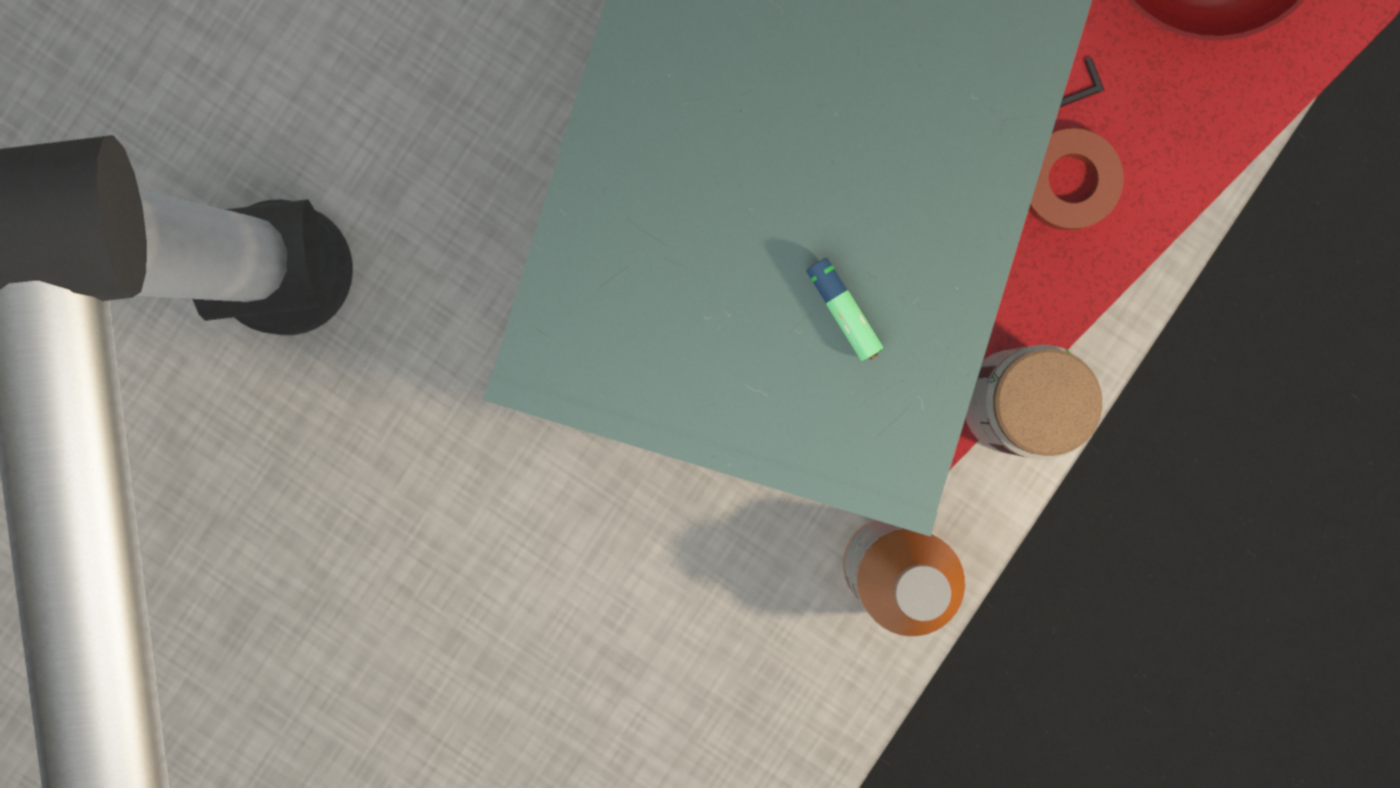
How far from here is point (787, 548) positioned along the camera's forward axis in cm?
131.0

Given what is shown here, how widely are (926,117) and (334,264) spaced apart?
547 mm

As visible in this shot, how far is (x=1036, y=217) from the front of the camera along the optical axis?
1.304m

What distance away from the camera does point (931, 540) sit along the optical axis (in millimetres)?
1166

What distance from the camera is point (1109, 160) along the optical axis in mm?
1290

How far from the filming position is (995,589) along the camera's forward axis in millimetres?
2193

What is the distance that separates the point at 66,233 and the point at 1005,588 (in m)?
1.554

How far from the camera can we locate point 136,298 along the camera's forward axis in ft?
4.299

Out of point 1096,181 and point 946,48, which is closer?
point 946,48

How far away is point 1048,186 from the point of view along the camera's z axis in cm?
129.0

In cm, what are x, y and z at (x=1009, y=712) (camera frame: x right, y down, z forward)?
(33.5, 34.5, 219.3)

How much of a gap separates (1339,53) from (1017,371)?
0.337 metres

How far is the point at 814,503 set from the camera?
1.310 m

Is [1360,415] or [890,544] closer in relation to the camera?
[890,544]

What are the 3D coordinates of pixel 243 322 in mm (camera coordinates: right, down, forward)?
(-288, -45, 1278)

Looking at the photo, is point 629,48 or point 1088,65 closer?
point 629,48

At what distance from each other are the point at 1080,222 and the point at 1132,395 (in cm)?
93.8

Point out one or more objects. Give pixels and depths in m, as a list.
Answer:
- battery [844,309]: 0.825 m
- jar [1035,402]: 1.175 m
